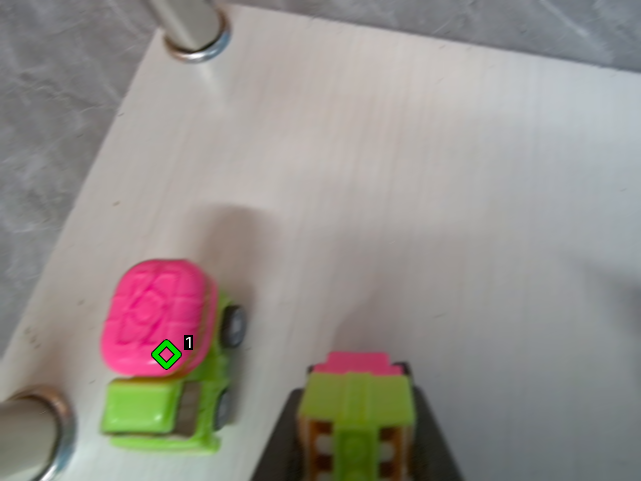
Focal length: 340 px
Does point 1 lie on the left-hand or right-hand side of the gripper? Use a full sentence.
The lateral correction needed for point 1 is to the left.
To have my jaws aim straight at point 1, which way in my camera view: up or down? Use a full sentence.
In the gripper's camera frame, the direction toward point 1 is up.
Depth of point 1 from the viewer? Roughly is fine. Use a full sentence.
Along the camera's viewing axis, point 1 is 0.09 metres out.
